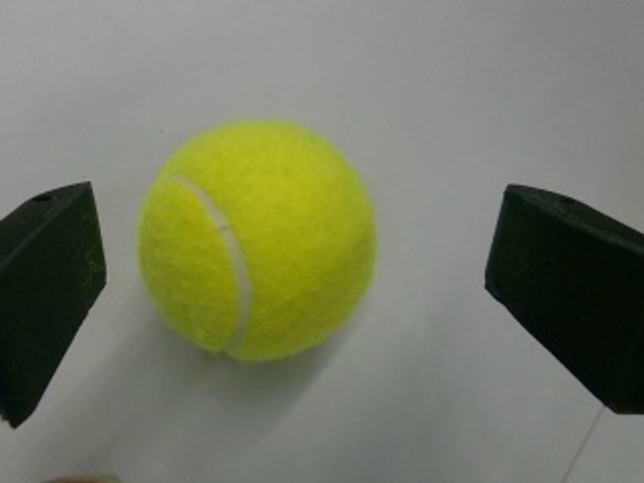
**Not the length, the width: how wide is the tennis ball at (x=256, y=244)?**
0.059 meters

